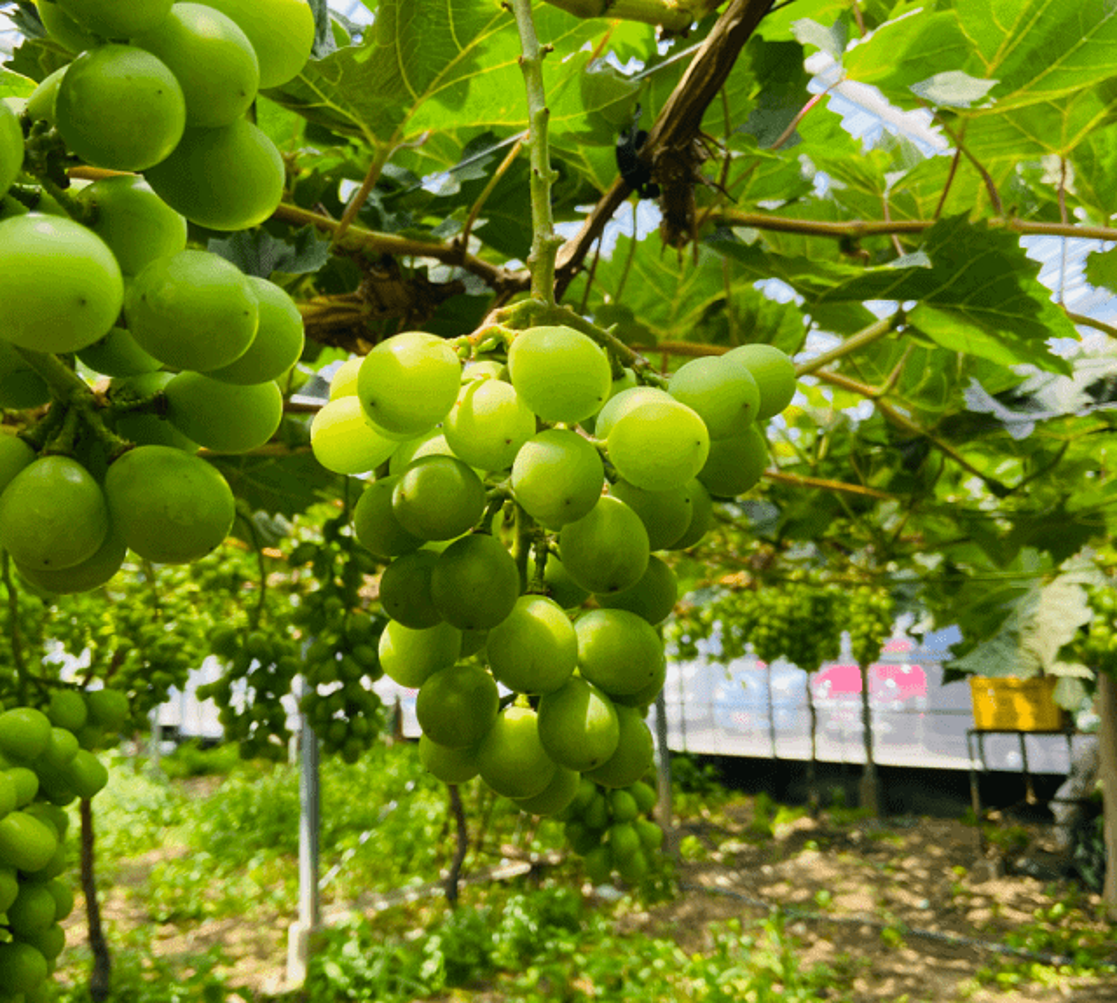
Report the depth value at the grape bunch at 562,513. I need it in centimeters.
Roughly 28.8 cm.

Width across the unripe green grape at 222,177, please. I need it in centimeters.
My estimate is 2.2 cm.

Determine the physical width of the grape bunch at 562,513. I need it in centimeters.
That'd be about 11.0 cm.

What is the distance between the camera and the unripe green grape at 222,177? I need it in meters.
The unripe green grape at 222,177 sits about 0.271 m away.

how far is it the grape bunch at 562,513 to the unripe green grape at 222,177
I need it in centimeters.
Somewhere around 10.4 cm.

